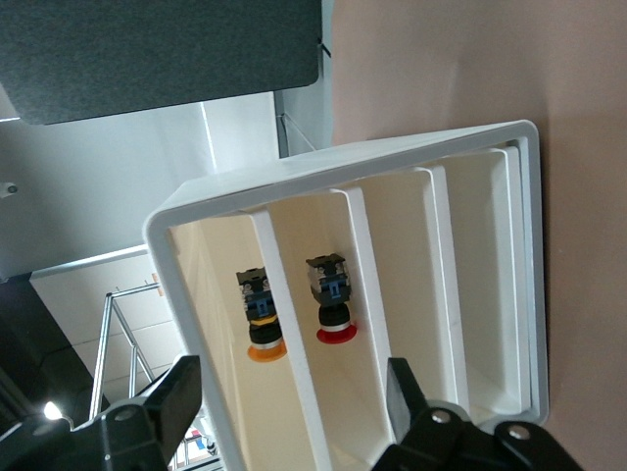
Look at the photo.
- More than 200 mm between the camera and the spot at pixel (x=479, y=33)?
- Yes
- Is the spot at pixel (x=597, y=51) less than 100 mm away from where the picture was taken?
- No
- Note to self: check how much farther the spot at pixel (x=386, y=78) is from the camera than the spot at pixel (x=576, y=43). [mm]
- 245 mm
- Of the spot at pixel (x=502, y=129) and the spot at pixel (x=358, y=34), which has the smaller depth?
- The spot at pixel (x=502, y=129)
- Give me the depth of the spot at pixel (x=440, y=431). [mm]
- 102 mm
